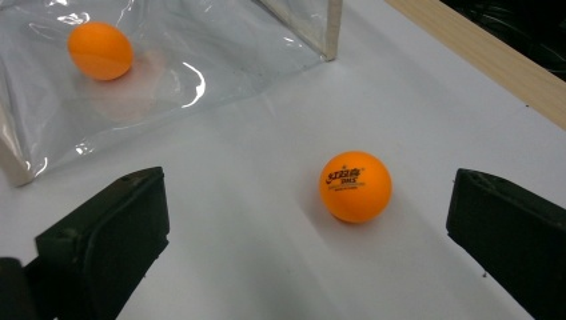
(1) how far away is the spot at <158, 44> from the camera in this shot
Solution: 243 mm
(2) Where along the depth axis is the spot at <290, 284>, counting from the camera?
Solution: 152 mm
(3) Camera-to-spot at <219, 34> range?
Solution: 257 mm
